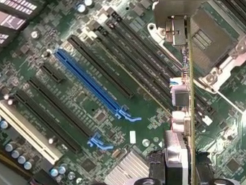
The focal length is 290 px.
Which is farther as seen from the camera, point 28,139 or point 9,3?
point 28,139

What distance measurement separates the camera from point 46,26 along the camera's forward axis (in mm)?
311

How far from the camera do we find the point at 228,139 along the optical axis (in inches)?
11.76

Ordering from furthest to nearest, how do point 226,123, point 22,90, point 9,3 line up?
1. point 22,90
2. point 226,123
3. point 9,3

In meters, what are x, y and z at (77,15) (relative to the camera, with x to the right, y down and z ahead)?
(-0.047, -0.081, 0.306)

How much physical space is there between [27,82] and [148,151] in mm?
147

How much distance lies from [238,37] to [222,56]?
0.03 meters

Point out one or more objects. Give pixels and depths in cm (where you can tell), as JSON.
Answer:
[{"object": "gpu", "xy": [186, 117]}, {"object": "CPU socket", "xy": [232, 56], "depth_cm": 28.6}]

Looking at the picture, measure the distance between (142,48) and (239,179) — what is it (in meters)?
0.18

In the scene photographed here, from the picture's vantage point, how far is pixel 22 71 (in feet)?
1.04

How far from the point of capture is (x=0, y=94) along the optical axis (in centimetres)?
32.2

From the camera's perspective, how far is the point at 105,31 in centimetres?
29.5

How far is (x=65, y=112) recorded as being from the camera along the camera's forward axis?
0.31m

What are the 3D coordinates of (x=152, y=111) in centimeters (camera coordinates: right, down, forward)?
(3.2, 2.0, 30.5)

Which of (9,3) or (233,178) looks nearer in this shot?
(9,3)

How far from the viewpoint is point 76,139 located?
317mm

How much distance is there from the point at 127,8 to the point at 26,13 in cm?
10.1

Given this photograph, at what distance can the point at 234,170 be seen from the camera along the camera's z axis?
11.84 inches
